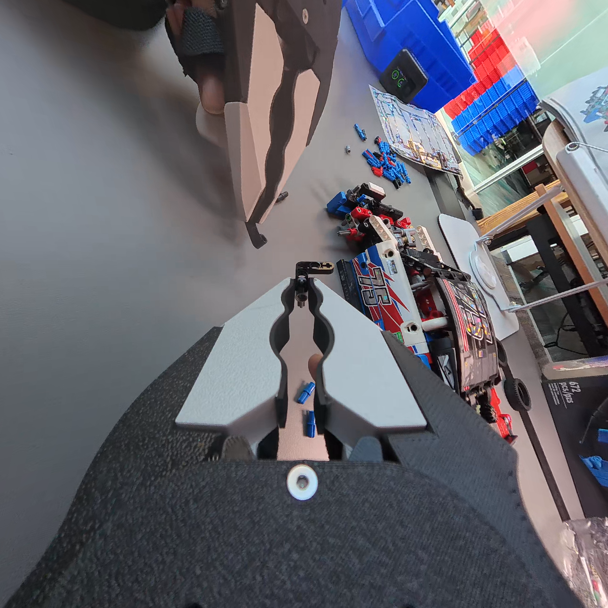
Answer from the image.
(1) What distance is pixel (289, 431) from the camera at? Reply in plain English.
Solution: The camera is separated from pixel (289, 431) by 0.158 m.
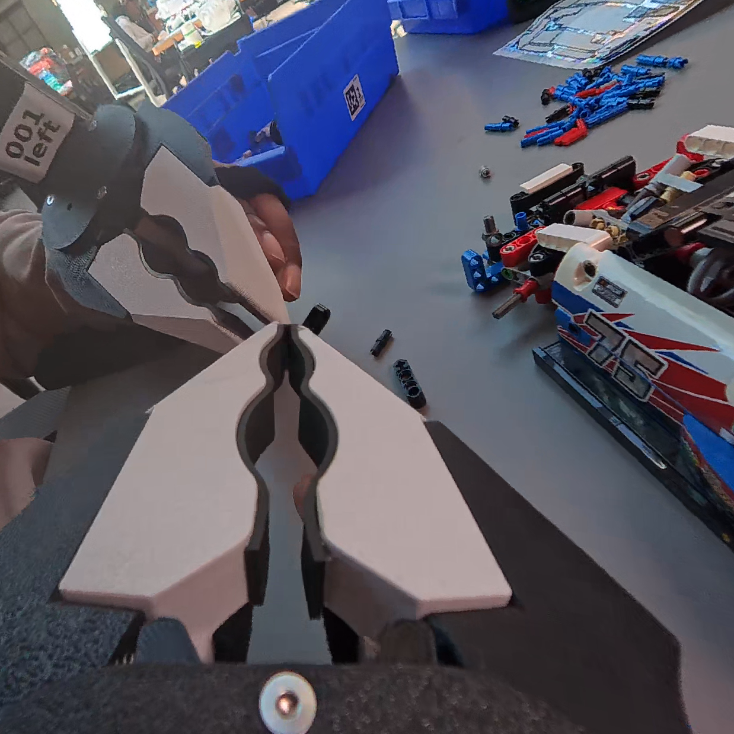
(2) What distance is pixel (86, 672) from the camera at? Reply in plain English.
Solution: The camera is separated from pixel (86, 672) by 0.050 m.
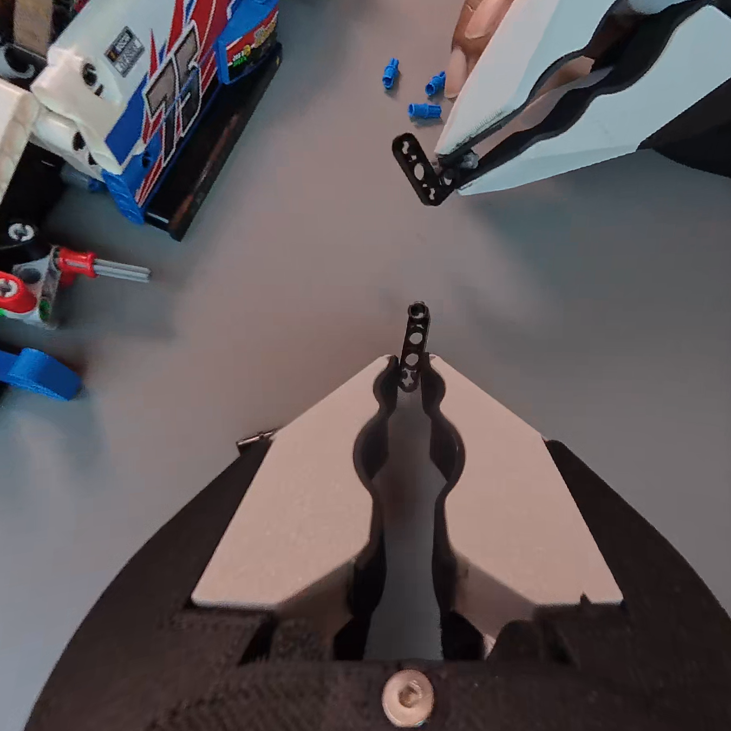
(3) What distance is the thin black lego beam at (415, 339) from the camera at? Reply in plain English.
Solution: The camera is separated from the thin black lego beam at (415, 339) by 0.161 m.
